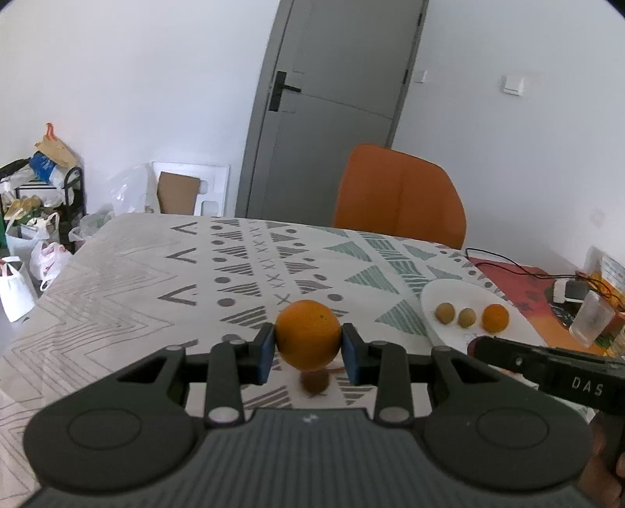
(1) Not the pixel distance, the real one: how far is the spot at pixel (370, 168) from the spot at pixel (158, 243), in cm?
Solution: 59.1cm.
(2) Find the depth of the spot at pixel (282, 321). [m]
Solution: 0.142m.
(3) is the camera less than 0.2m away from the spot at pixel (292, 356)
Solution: Yes.
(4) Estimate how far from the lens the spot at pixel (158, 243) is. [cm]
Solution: 36.4cm.
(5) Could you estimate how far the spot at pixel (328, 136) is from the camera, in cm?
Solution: 159.4cm.
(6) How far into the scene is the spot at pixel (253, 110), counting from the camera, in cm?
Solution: 140.6cm.
